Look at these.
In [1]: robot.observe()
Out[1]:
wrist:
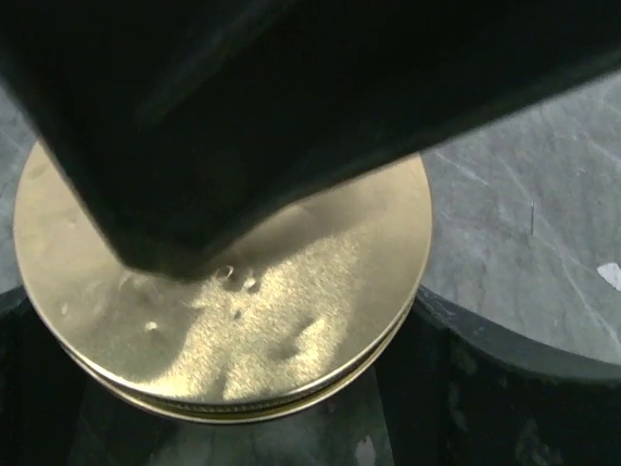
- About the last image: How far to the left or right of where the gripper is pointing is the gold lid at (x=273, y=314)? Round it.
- Right: 1 cm.
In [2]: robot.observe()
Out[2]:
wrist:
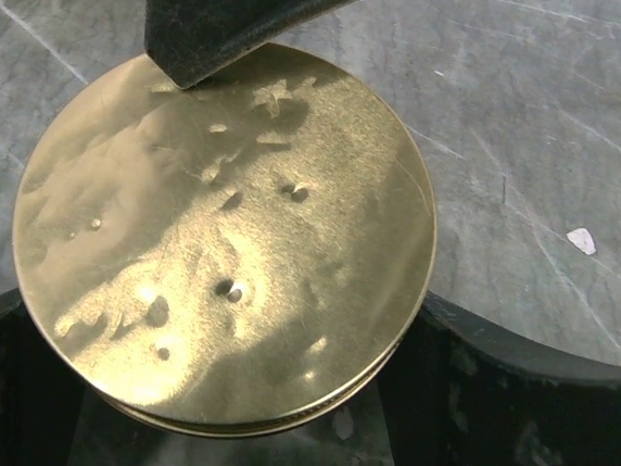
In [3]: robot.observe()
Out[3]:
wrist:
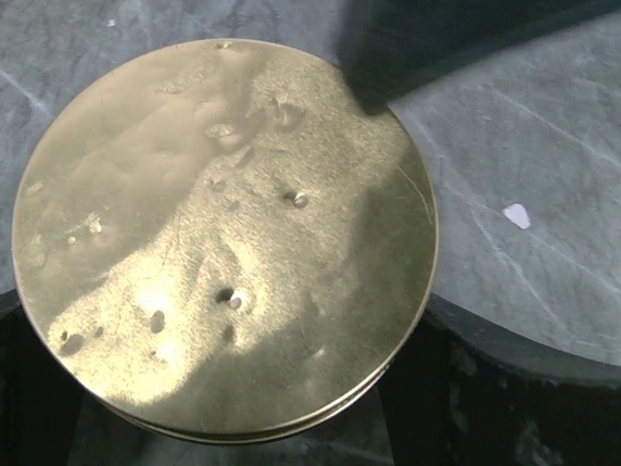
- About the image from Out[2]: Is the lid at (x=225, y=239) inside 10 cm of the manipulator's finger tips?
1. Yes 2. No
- 1
